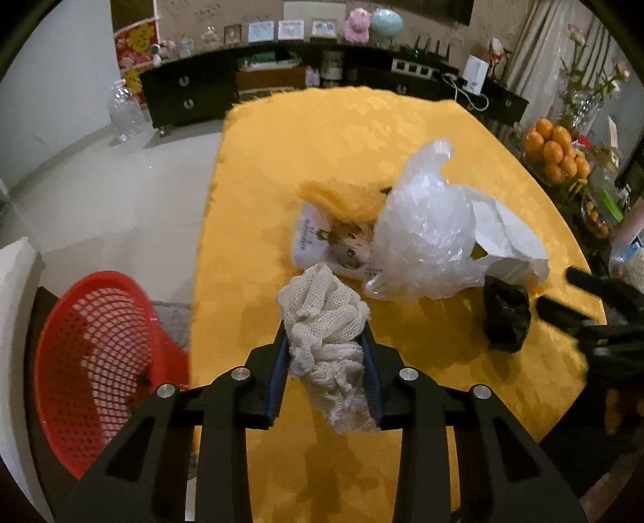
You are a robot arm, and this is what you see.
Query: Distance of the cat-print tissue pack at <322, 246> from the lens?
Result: 18.1 cm
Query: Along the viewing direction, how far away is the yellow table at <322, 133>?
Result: 33.3 cm
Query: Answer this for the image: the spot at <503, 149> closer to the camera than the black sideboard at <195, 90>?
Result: yes
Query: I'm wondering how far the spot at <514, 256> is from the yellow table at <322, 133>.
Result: 30.4 cm
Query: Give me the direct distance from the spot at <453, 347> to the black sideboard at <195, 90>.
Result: 142.1 cm
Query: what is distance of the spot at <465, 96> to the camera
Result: 100.4 cm
